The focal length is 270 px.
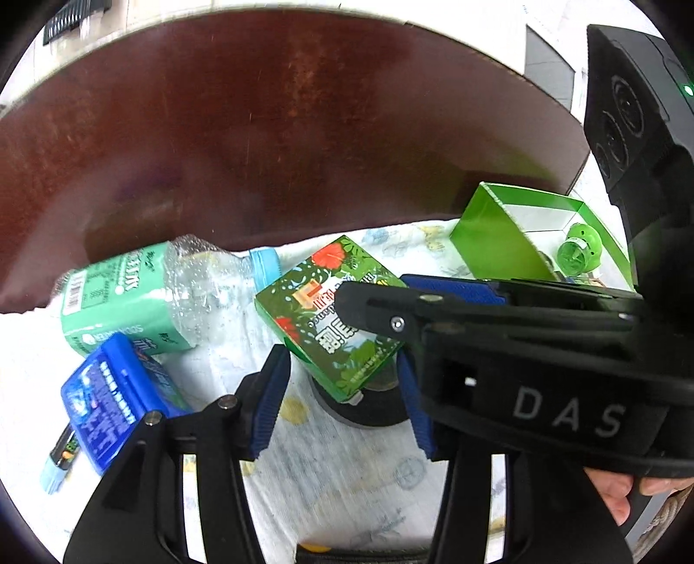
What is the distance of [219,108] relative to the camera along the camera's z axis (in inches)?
3.54

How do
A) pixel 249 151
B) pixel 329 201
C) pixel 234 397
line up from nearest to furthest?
pixel 234 397 → pixel 249 151 → pixel 329 201

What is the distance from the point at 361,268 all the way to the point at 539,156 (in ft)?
0.79

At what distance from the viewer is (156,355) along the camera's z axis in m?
0.13

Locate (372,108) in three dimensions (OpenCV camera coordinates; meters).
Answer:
(0.013, -0.093, 0.119)

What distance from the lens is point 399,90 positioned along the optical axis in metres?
0.11

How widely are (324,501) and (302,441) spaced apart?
0.04 m

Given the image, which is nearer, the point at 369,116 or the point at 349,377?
the point at 349,377

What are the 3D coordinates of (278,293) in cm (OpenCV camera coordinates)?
(-2.8, 0.4, 10.3)

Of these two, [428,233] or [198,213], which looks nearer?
[198,213]

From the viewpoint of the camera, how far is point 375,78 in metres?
0.10

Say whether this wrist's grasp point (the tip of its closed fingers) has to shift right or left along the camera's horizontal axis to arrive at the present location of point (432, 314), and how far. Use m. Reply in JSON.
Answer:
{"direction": "right", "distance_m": 0.023}

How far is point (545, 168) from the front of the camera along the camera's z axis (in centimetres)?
21.7

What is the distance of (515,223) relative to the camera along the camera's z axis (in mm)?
161

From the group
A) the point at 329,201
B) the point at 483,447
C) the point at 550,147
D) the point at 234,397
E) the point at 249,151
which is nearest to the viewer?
the point at 483,447

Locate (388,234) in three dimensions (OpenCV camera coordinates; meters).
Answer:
(0.030, -0.037, 0.195)

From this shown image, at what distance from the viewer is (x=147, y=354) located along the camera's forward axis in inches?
4.20

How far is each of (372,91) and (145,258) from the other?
0.14 metres

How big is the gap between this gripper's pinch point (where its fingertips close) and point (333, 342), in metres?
0.03

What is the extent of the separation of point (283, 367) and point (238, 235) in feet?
0.29

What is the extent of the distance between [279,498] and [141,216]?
16.6cm

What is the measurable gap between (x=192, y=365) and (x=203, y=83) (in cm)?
14.6

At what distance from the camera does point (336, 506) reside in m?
0.10

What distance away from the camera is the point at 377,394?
0.415ft

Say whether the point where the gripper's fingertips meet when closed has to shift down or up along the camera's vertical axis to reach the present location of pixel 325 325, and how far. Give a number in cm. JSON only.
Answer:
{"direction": "up", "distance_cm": 1.9}

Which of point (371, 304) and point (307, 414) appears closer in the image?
point (371, 304)

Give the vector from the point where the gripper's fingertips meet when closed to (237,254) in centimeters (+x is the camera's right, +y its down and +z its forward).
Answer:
(-7.1, -5.3, 2.9)
